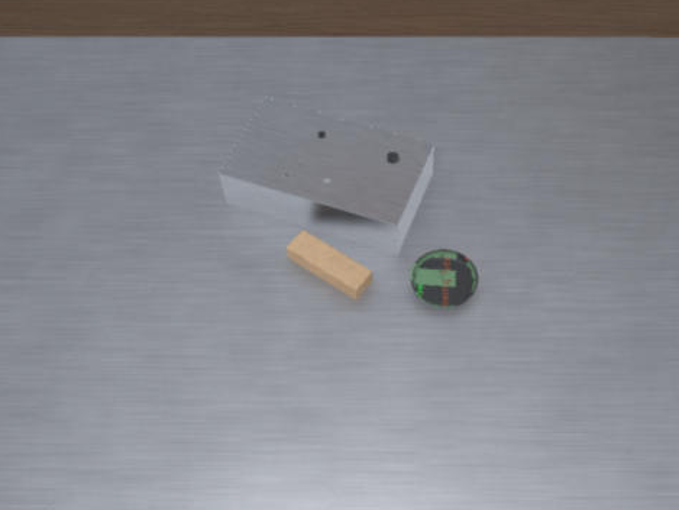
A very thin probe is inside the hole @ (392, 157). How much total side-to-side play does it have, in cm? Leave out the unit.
1.2
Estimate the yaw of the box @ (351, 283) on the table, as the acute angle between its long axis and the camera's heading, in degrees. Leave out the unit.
48
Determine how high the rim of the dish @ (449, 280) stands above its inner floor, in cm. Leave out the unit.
0.7
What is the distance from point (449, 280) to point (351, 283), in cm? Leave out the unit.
7.8
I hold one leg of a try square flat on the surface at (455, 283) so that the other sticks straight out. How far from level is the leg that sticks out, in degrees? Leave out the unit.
90
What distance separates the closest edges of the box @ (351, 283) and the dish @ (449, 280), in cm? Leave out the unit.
2.9
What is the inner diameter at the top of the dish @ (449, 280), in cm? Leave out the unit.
5.0
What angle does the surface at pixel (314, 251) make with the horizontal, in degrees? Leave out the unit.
0
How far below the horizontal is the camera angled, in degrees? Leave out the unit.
56
